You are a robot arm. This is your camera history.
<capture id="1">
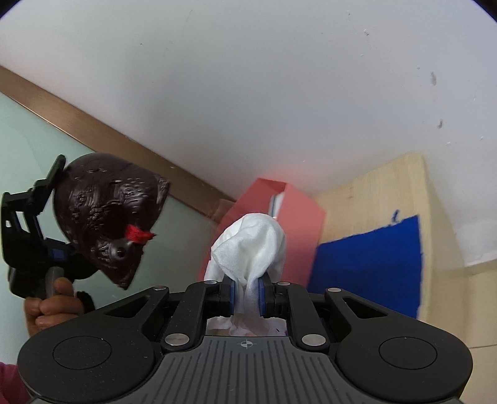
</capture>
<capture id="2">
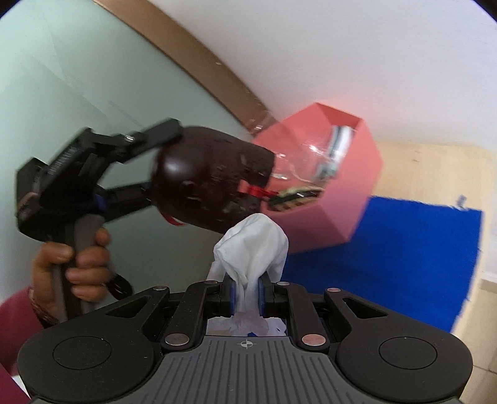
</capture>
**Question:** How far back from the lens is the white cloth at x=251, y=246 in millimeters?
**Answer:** 115 mm

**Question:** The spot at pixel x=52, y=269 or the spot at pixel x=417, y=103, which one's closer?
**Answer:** the spot at pixel x=52, y=269

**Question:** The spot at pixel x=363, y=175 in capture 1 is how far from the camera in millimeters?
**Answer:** 281 mm

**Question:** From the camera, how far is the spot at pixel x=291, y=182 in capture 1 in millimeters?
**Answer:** 400 mm

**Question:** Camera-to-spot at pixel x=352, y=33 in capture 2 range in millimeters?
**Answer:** 191 mm

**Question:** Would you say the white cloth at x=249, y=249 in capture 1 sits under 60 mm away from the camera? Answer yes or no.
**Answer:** no

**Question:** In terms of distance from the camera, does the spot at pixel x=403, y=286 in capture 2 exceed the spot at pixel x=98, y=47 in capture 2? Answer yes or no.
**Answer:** no

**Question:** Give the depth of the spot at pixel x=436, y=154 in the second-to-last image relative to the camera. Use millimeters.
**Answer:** 230 mm

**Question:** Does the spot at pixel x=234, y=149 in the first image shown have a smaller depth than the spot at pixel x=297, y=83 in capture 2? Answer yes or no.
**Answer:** no

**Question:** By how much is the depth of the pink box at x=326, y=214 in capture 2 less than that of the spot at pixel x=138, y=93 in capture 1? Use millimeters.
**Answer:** 111 mm

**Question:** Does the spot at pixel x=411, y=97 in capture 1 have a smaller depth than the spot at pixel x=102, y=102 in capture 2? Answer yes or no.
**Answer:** yes

